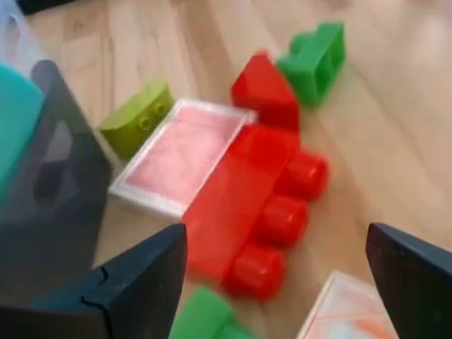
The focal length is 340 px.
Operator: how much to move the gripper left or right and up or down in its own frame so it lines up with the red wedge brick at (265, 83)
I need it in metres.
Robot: left: 0.001 metres, up: 0.038 metres
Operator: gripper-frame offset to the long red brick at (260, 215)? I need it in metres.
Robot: left: 0.006 metres, down: 0.023 metres, forward: 0.065 metres
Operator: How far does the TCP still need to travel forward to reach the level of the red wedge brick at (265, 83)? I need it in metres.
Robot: 0.145 metres
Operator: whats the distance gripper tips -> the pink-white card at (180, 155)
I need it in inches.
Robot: 5.3 inches
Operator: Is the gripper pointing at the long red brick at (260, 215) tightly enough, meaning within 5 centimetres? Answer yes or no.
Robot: yes
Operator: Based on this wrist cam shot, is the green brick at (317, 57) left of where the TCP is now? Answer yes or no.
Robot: no
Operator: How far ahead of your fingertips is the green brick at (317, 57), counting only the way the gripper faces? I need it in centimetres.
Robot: 16.5 centimetres
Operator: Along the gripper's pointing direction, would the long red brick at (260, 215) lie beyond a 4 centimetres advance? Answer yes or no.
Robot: yes
